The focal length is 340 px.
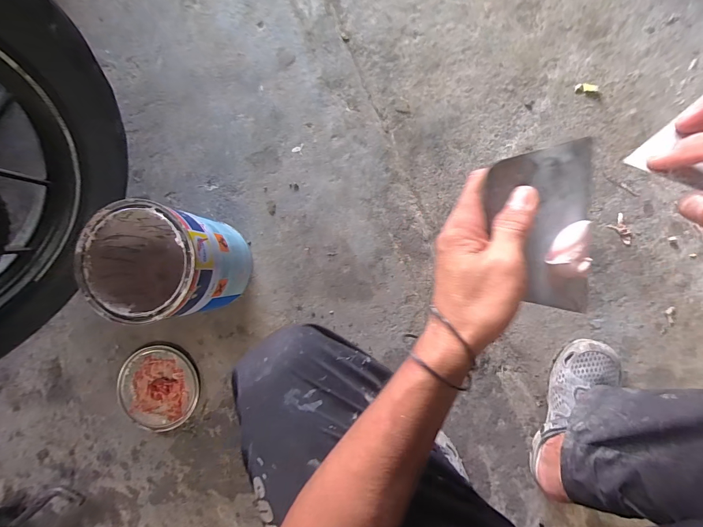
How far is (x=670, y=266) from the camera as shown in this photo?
60.5 cm

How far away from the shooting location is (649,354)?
60.6 centimetres

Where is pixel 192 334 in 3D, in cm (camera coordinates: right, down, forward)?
(-30.2, 13.5, 64.3)

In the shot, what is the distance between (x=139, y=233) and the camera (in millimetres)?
548

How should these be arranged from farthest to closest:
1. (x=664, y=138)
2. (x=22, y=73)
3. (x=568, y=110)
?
1. (x=568, y=110)
2. (x=22, y=73)
3. (x=664, y=138)

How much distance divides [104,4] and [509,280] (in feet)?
2.981

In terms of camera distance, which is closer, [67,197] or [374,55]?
[67,197]

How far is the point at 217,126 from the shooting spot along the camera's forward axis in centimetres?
64.5

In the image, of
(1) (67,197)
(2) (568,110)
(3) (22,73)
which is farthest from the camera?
(2) (568,110)

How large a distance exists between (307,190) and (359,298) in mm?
226

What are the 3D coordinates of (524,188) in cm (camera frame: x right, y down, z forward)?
(13.4, -5.9, 26.3)

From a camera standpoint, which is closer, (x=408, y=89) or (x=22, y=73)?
(x=22, y=73)

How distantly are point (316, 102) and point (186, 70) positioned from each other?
0.865 feet

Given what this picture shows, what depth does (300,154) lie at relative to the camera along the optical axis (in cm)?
64.0

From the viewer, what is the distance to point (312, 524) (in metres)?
0.239

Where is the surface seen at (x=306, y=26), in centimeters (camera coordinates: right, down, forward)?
(-8.7, -45.8, 65.3)

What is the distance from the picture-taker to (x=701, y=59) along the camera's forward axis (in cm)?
59.9

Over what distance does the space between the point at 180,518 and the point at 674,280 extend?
1.019 meters

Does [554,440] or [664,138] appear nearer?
[664,138]

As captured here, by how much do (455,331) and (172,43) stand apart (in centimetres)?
76.1

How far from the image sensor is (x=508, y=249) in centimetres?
24.3

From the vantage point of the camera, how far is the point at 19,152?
595mm

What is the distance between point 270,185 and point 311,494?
0.519 meters
